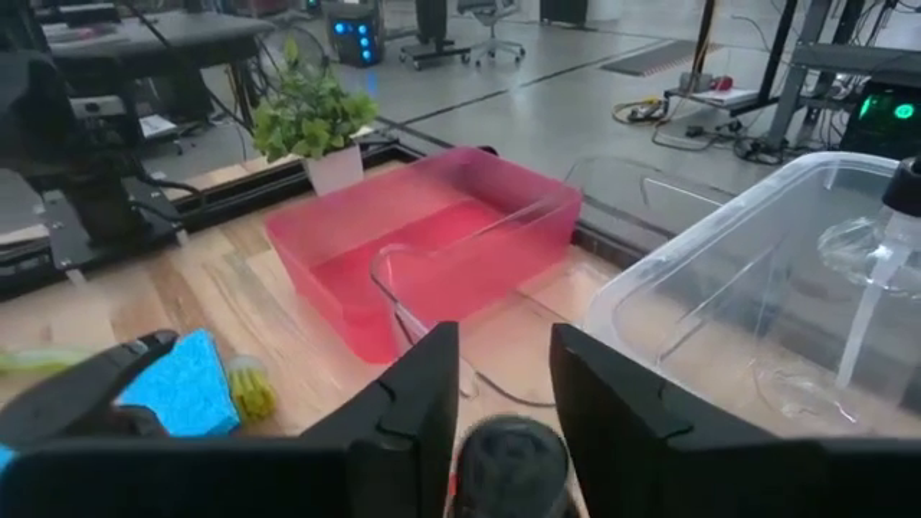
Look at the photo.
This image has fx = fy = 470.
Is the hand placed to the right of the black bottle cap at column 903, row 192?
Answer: no
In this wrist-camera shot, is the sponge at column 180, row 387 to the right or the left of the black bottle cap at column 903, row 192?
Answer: left
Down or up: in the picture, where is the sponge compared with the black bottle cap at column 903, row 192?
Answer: down
